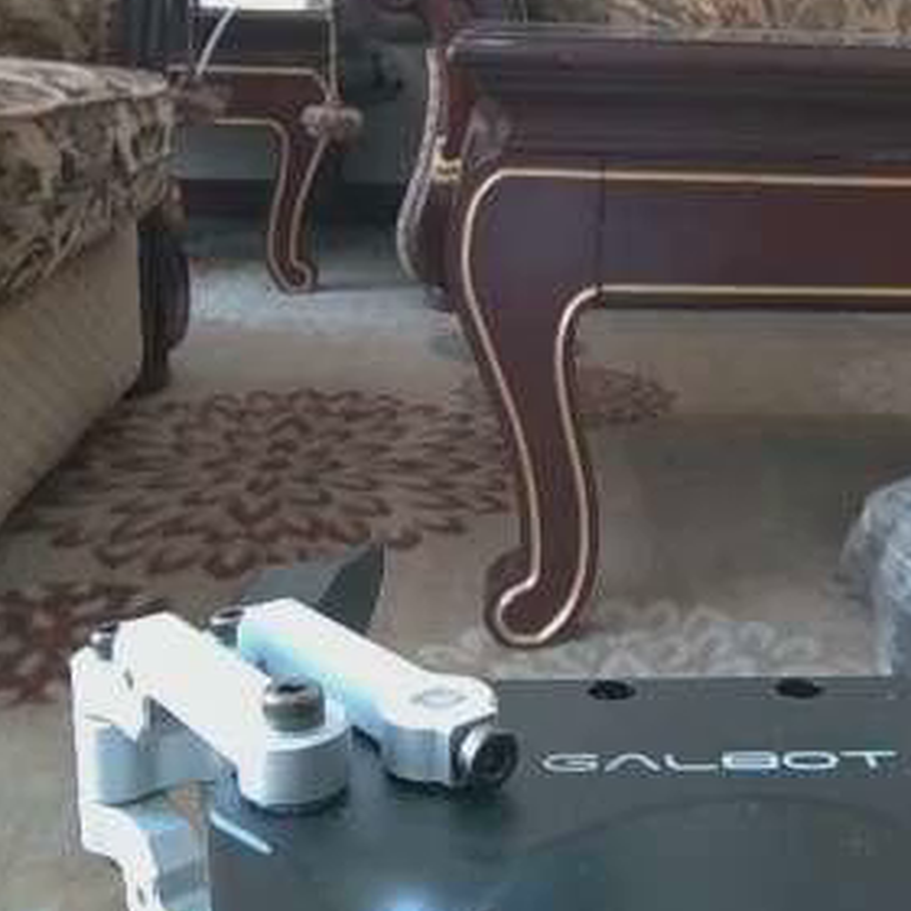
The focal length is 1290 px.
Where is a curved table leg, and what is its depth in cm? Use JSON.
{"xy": [528, 281], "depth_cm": 103.1}
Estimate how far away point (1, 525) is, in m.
1.292
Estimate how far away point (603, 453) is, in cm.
157.4
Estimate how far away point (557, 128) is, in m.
1.002
